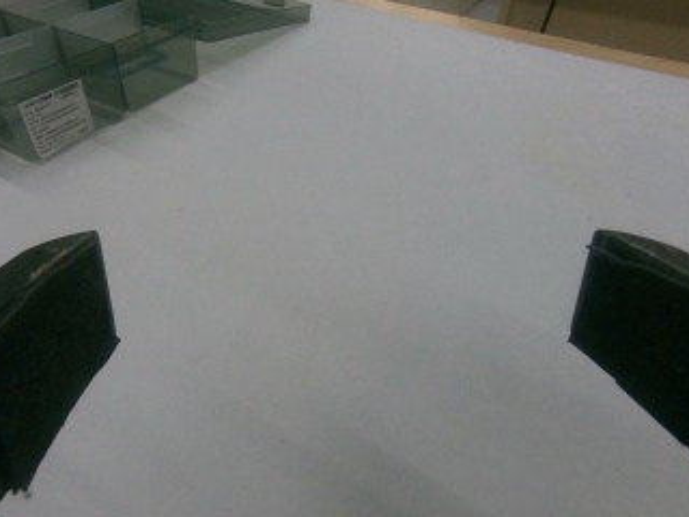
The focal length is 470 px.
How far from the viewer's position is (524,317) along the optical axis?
0.179 m

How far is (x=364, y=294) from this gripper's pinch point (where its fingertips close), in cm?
7.0

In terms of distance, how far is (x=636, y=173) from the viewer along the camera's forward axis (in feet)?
0.841

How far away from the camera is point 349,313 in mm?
174

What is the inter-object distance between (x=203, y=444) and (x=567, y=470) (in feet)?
0.347

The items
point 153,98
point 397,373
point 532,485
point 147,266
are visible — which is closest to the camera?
point 532,485

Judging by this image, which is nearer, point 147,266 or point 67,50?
point 147,266

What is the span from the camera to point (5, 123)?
0.206 metres

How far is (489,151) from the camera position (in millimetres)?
263

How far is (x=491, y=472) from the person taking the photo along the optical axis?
13.7cm

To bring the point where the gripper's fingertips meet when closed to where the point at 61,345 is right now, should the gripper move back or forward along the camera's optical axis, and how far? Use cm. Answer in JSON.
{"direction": "back", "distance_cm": 4.4}

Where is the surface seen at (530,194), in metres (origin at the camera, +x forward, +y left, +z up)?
(0.236, -0.090, 0.031)

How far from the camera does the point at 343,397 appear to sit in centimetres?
14.9

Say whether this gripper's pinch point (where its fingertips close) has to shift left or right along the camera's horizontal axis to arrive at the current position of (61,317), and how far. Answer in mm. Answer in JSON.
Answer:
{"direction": "left", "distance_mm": 44}

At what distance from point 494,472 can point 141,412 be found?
0.348 feet

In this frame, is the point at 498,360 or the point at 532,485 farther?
the point at 498,360

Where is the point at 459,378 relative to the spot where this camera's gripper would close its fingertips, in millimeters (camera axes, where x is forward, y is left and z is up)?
(46, -38, -33)

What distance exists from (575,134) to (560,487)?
0.213 meters

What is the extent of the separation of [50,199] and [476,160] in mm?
213

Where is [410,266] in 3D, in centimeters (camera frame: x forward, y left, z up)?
(19.4, -2.6, -0.3)

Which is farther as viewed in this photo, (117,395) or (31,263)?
(117,395)

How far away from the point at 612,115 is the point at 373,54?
0.166 m

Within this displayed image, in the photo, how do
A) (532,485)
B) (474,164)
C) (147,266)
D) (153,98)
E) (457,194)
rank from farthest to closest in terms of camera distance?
(153,98) > (474,164) > (457,194) > (147,266) > (532,485)

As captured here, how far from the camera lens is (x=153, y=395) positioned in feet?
0.473

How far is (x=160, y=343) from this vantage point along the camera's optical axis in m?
0.157

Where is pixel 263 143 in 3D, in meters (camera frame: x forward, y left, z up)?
(0.254, 0.045, 0.063)

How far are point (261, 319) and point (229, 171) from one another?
0.096 meters
